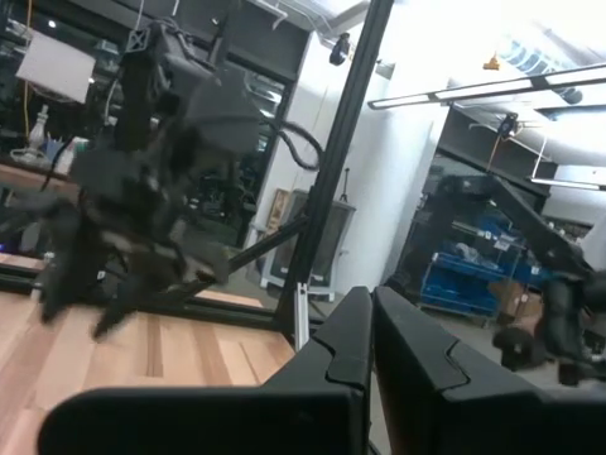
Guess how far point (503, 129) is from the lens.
Looks like 457.3 centimeters.
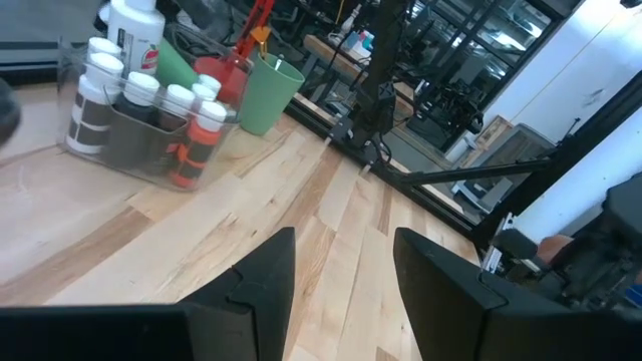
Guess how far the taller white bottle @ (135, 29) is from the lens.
Looks like 31.7 centimeters.
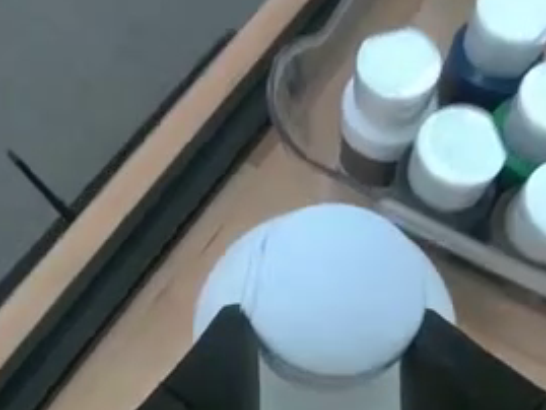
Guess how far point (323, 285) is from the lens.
Looks like 9.7 centimeters.
